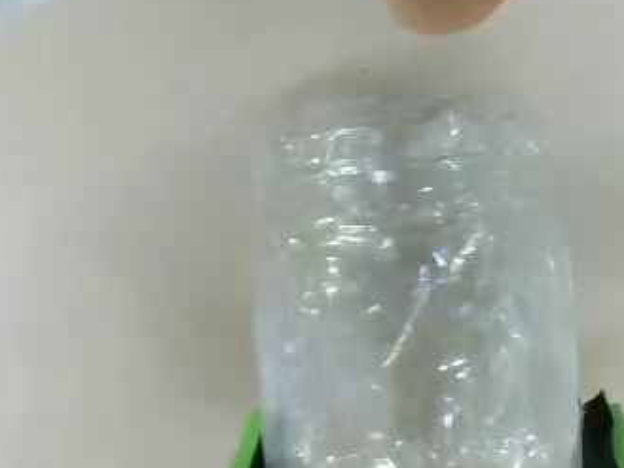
What depth would a depth sensor at the camera report for the spot at [78, 97], in m? Leave out the unit.
Answer:
0.173
What's the depth of the spot at [526, 154] in this frame, in m? Leave out the unit.
Answer:
0.152
How far away from the viewer does the spot at [21, 116] sit, in m? Leave out the unit.
Answer:
0.177
